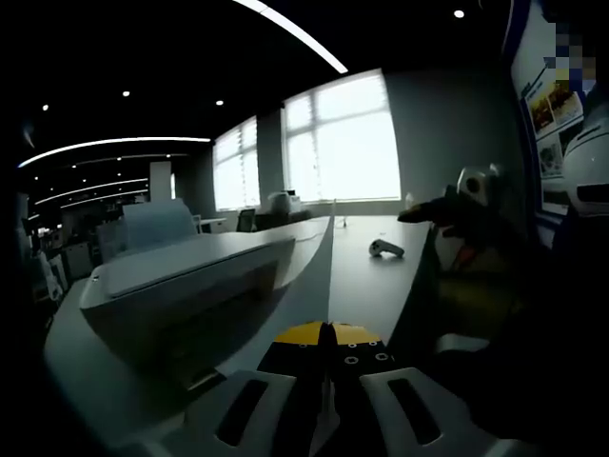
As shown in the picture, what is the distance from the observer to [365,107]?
7.214 ft

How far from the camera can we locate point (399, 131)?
6.603 ft

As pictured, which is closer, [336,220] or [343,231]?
[343,231]

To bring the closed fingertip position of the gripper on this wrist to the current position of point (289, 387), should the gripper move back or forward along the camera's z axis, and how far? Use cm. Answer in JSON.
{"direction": "back", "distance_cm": 7.4}

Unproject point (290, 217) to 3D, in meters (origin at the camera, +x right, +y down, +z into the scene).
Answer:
(-0.410, -0.166, 2.647)

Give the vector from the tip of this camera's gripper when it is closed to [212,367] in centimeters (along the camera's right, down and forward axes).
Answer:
(-15.4, 14.7, 8.3)

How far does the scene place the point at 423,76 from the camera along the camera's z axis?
1.641 meters

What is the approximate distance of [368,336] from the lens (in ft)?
0.286

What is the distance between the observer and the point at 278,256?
0.376 metres

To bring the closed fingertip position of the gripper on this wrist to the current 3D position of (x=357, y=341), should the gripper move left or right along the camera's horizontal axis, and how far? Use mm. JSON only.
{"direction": "right", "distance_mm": 19}

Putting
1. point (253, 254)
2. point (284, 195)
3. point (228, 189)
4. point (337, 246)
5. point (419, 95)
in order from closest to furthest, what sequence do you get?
point (253, 254) → point (337, 246) → point (419, 95) → point (284, 195) → point (228, 189)

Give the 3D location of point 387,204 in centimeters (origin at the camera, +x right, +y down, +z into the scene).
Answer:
(78.1, -30.6, 229.2)

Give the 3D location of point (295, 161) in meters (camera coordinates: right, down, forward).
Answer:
(-0.404, -1.055, 2.965)

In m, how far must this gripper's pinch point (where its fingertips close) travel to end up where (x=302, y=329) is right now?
0.029

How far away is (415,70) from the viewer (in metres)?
1.678

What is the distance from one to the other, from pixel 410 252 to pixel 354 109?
2.307 metres

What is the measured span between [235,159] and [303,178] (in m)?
1.892

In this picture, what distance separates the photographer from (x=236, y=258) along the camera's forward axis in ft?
0.932

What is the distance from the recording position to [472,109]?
1.420 metres

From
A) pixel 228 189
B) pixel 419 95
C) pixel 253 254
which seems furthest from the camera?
pixel 228 189

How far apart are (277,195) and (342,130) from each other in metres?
1.237

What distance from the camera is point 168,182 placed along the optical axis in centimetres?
465.4

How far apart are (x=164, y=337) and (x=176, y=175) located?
7556mm

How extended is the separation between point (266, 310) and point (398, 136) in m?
2.295

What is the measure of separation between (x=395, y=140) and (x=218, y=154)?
4026 mm

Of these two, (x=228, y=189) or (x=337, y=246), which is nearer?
(x=337, y=246)

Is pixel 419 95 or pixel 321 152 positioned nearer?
pixel 419 95
